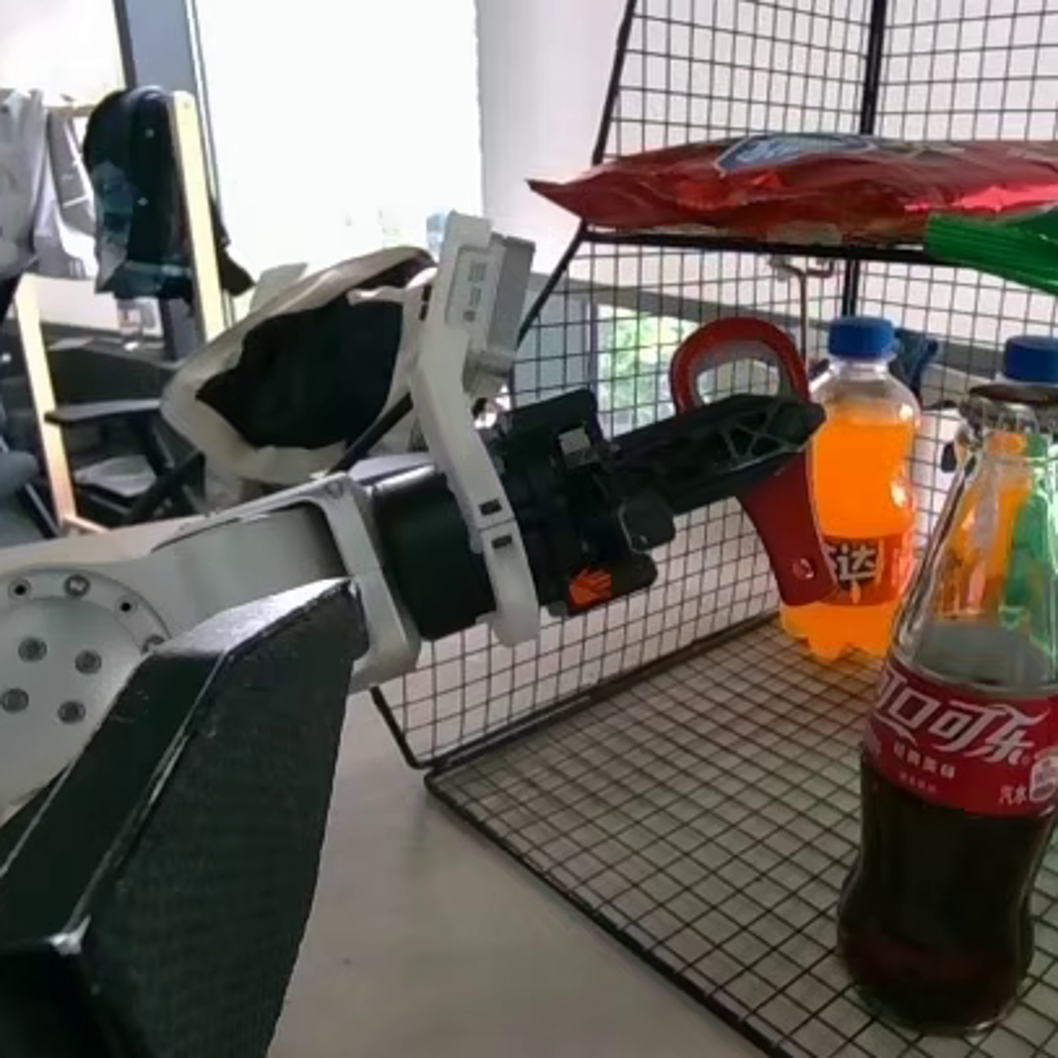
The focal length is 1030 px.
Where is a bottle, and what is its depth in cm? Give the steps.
Pixel: (970, 723)
Endpoints: (925, 1030), (1020, 385)
Span in the image = √((1020 - 925)² + (1030 - 385)²) = 652 px
True span ≈ 17.6 cm
Distance from the camera = focal length · true span / span in the image = 1030 · 17.6 / 652 = 27.8 cm
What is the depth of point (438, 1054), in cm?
27.7
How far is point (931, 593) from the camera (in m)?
0.264
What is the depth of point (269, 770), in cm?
7.7
